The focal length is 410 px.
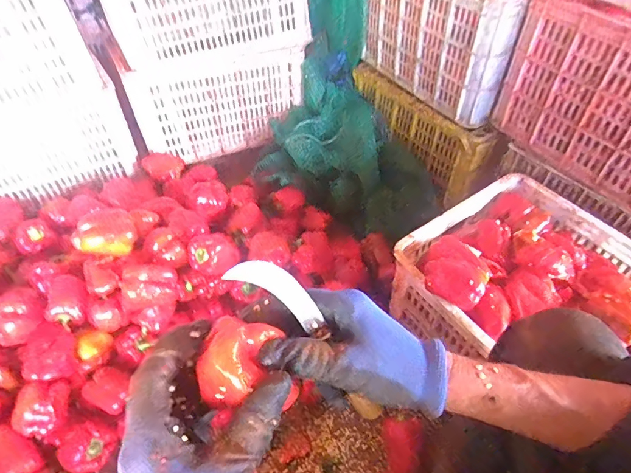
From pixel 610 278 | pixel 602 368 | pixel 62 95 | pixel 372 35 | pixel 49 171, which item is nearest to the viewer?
pixel 602 368

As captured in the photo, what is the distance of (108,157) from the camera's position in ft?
3.84

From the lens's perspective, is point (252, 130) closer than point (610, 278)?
No

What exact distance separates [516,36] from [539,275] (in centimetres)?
53.1

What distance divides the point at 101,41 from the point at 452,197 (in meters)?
1.20

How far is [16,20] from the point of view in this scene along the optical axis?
2.900 feet

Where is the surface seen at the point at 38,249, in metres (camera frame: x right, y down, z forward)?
(-0.645, 0.031, 0.960)

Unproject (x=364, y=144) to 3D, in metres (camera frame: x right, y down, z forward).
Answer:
(0.139, -0.261, 1.165)

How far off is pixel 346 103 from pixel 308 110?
16.2 cm

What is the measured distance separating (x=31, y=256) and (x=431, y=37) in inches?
43.16

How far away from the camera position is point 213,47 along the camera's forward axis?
1184mm

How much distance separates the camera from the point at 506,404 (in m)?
0.30

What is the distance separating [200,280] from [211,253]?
8.8cm

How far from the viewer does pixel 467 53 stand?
95.9 cm

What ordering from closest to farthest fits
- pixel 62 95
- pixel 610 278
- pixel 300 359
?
1. pixel 300 359
2. pixel 610 278
3. pixel 62 95

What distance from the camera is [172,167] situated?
122.5 centimetres

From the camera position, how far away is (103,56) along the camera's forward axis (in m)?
1.37

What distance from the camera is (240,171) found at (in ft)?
4.61

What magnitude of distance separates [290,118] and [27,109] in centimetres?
70.4

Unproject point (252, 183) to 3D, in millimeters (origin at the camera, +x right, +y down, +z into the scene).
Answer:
(-192, -162, 1253)

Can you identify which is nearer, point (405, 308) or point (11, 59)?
point (405, 308)

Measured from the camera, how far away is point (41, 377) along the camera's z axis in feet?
2.39

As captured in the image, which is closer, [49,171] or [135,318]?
[135,318]
